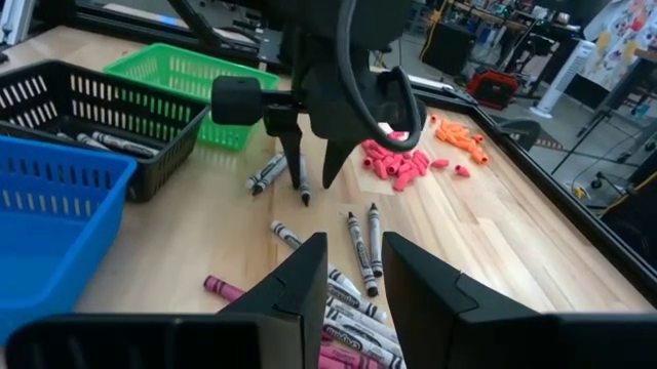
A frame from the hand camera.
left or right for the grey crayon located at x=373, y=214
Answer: right
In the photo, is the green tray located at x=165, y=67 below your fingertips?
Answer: no
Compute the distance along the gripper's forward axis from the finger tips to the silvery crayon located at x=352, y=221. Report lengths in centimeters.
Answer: approx. 17.9 centimeters
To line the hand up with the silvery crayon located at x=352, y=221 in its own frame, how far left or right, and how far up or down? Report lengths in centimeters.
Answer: 1.3 centimeters right, 8.3 centimeters down
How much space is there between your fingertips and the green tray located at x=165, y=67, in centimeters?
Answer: approx. 39.8 centimeters
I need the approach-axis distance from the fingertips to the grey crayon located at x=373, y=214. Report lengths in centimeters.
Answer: approx. 19.6 centimeters
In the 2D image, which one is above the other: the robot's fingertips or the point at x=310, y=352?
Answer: the robot's fingertips
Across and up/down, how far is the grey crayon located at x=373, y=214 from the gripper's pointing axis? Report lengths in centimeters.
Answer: 3.4 centimeters right, 8.4 centimeters down
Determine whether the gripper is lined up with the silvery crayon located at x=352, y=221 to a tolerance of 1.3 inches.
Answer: no
